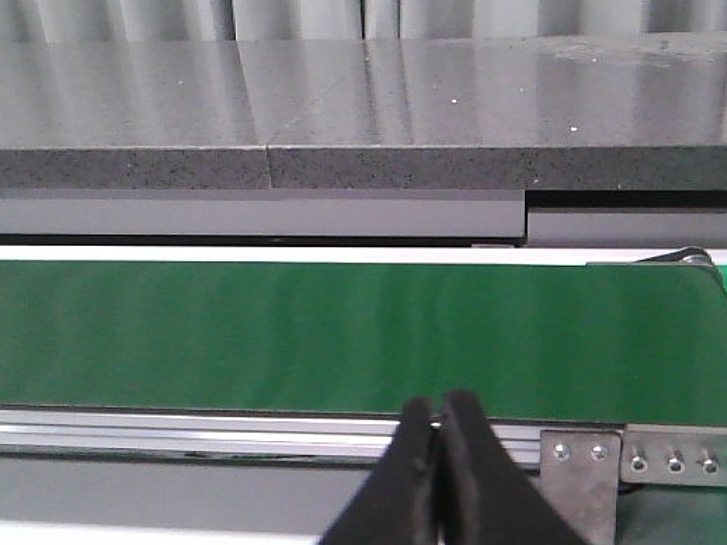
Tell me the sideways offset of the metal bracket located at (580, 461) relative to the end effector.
Looks like 5.8cm right.
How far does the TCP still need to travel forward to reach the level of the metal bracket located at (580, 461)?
Approx. 14.8cm.
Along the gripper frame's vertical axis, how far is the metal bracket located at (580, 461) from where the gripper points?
The gripper should go 11.3cm down.
